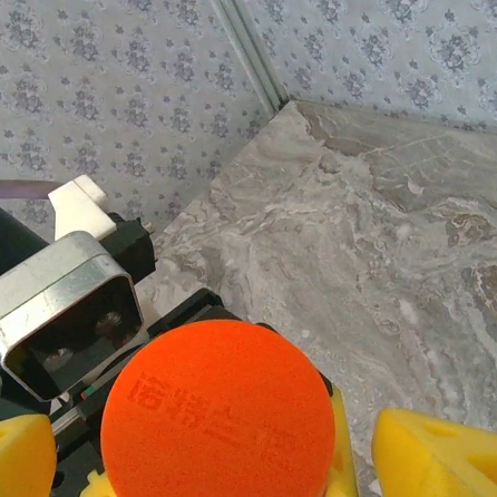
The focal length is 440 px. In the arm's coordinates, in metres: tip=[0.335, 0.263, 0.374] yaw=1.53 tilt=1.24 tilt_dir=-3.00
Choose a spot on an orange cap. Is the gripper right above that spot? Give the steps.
Orange cap: pixel (218, 426)
Where the gripper would land: (213, 432)
Error right in the image ≈ 0.005 m
Error up in the image ≈ -0.002 m
Image right, in the arm's axes = (cos(yaw), sin(yaw)) = (cos(1.53), sin(1.53)) = (0.041, 0.999)
Image up, in the arm's axes = (-sin(yaw), cos(yaw)) = (-0.999, 0.041)
Move = error right × image right + error up × image up = 0.005 × (0.041, 0.999) + (-0.002) × (-0.999, 0.041) = (0.002, 0.005) m
Goal = tip + move = (0.335, 0.263) + (0.002, 0.005) = (0.337, 0.268) m
Length of the move = √(0.002² + 0.005²) = 0.005 m
Lined up (within 0.02 m)? 0.005 < 0.02, so yes
